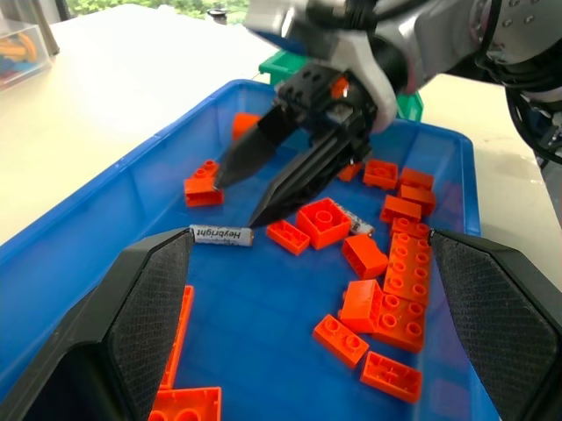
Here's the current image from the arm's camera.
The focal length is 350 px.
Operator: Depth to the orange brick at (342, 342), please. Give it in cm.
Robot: Looks like 19.6 centimetres.
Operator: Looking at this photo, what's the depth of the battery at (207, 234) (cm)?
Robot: Somewhere near 25.2 centimetres.
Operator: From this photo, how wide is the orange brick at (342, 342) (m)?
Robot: Something like 0.017 metres.
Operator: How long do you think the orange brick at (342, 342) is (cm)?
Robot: Best guess, 2.9 centimetres.
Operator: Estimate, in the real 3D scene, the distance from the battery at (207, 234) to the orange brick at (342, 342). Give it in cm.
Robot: They're about 12.0 centimetres apart.
